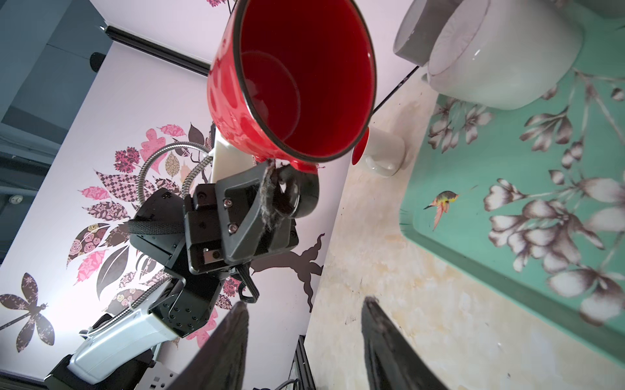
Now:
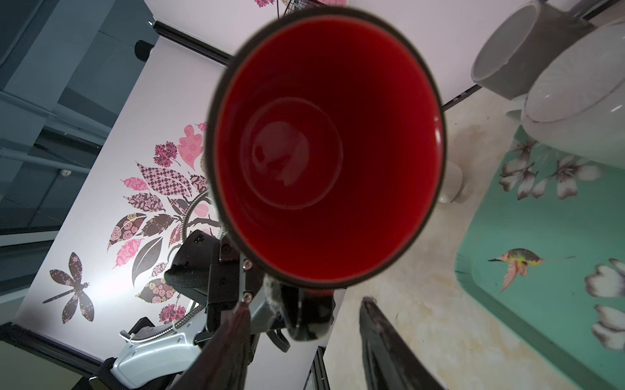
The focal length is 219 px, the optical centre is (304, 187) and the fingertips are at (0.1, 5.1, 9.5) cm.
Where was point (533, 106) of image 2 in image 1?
[432, 65]
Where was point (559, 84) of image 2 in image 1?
[444, 41]
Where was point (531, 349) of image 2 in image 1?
[454, 268]
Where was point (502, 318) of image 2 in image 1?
[432, 250]
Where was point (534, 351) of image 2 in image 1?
[456, 269]
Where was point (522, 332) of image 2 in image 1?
[448, 257]
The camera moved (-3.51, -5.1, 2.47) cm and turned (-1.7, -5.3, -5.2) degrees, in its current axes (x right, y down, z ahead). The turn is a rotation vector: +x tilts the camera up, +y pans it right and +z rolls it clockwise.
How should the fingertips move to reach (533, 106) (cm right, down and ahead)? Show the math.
Match in image 1: (432, 65)
Lens distortion: small
With the camera's turn undone = (432, 65) rotated by (1.7, 5.3, 5.2) degrees = (475, 62)
Shift in x = 475 − 533 = -58 px
Pixels from centre = 475 − 304 = 171 px
Depth = (focal length × move right − pixels from centre × move ahead) / shift = (219 × (-3.51) − 171 × 2.47) / (-58) = (-768.69 − 422.37) / (-58) = -1191.06 / (-58) = 20.5 cm
Right of the camera ≈ 21.6 cm
Down from the camera ≈ -7.1 cm
From the fingertips = (right, down, depth) − fingertips = (21.6, -7.1, 20.5) − (0.1, 5.1, 9.5) = (21.5, -12.2, 11.0) cm
Would the fingertips close on that exact spot? no
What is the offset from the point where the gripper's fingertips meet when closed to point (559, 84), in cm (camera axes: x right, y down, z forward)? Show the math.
Match in image 1: (444, 41)
Lens distortion: small
With the camera's turn undone = (444, 41) rotated by (1.7, 5.3, 5.2) degrees = (492, 36)
Shift in x = 492 − 559 = -67 px
Pixels from centre = 492 − 304 = 188 px
Depth = (focal length × move right − pixels from centre × move ahead) / shift = (219 × (-3.51) − 188 × 2.47) / (-67) = (-768.69 − 464.36) / (-67) = -1233.05 / (-67) = 18.4 cm
Right of the camera ≈ 21.5 cm
Down from the camera ≈ -8.0 cm
From the fingertips = (right, down, depth) − fingertips = (21.5, -8.0, 18.4) − (0.1, 5.1, 9.5) = (21.4, -13.1, 8.9) cm
Would the fingertips close on that exact spot? no
